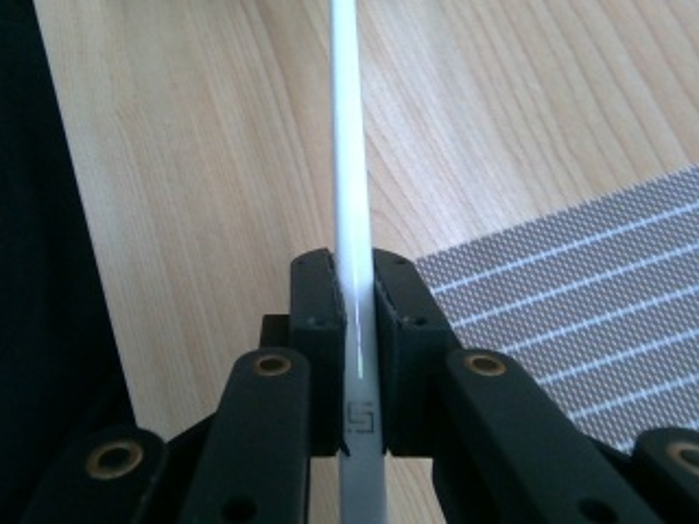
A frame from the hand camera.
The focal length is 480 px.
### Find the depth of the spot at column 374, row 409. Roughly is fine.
Around 8 centimetres.

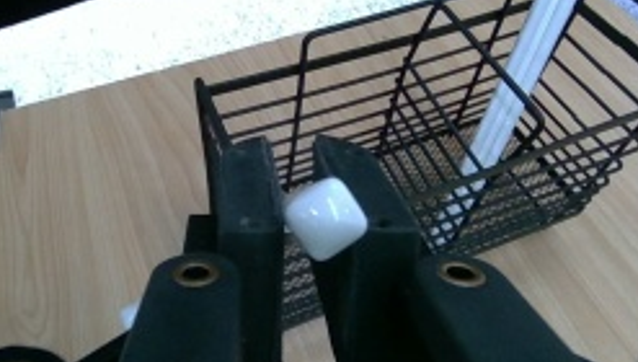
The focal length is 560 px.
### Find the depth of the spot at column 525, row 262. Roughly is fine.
Around 35 centimetres.

